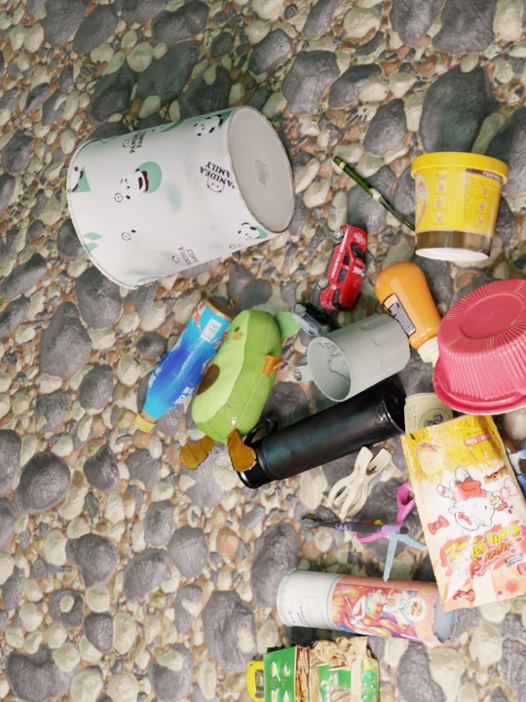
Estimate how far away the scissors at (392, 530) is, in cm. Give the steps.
Opposite edges: (357, 539), (413, 494)
True size across the view ≈ 8.7 cm
Size in the image = √((413 − 357)² + (539 − 494)²) = 72 px
Focal length ≈ 890 px
Distance = focal length × true size ÷ size in the image = 890 × 8.7 ÷ 72 = 107.5 cm
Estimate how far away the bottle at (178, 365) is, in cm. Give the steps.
Opposite edges: (224, 304), (141, 429)
True size across the view ≈ 22.0 cm
Size in the image = √((224 − 141)² + (429 − 304)²) = 150 px
Distance = focal length × true size ÷ size in the image = 890 × 22.0 ÷ 150 = 130.5 cm
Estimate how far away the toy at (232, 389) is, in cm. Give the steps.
Opposite edges: (249, 308), (196, 468)
True size across the view ≈ 22.9 cm
Size in the image = √((249 − 196)² + (468 − 308)²) = 169 px
Distance = focal length × true size ÷ size in the image = 890 × 22.9 ÷ 169 = 120.6 cm
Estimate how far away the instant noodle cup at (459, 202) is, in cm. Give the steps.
Opposite edges: (459, 152), (459, 265)
True size across the view ≈ 13.9 cm
Size in the image = 265 − 152 = 113 px
Distance = focal length × true size ÷ size in the image = 890 × 13.9 ÷ 113 = 109.5 cm
